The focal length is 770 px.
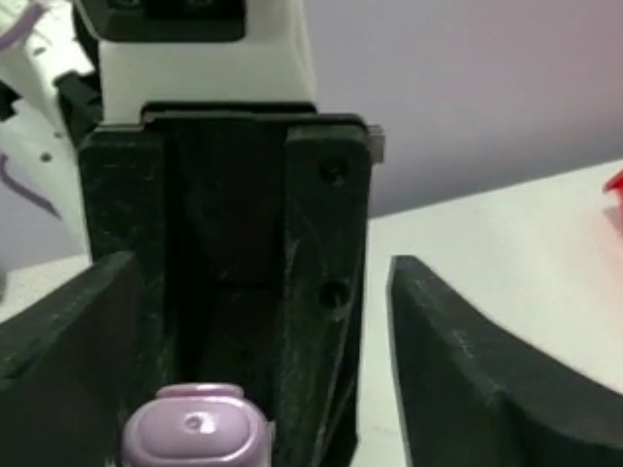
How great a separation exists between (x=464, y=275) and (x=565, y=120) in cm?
23.7

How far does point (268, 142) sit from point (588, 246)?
1.948ft

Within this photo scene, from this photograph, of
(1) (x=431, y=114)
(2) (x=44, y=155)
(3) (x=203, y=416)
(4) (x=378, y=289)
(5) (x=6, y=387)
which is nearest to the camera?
(5) (x=6, y=387)

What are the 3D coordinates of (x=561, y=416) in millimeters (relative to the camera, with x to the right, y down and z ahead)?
(23, 17, 74)

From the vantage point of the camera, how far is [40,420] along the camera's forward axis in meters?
0.10

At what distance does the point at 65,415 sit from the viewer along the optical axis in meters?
0.11

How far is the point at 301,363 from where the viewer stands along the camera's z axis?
0.19 meters

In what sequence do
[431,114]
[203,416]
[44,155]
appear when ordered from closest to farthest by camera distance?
[203,416], [44,155], [431,114]

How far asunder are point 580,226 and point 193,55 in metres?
0.62

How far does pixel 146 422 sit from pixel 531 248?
2.169 ft

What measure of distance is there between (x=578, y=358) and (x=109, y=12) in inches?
21.42

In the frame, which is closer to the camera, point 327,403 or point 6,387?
point 6,387

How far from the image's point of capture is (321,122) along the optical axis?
0.20 m

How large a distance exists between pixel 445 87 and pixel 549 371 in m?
0.73

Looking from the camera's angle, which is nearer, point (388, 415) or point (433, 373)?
point (433, 373)

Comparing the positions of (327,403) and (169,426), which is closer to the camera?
(169,426)

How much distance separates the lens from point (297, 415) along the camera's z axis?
19.0cm

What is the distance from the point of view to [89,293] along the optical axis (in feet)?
0.39

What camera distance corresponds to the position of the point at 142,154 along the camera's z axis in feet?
0.64

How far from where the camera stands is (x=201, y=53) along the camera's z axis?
203 mm

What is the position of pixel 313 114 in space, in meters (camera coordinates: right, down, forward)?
(0.000, -0.032, 0.205)

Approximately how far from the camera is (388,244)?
2.573ft

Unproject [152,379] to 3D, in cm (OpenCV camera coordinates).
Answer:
(-4.0, 3.6, 19.5)
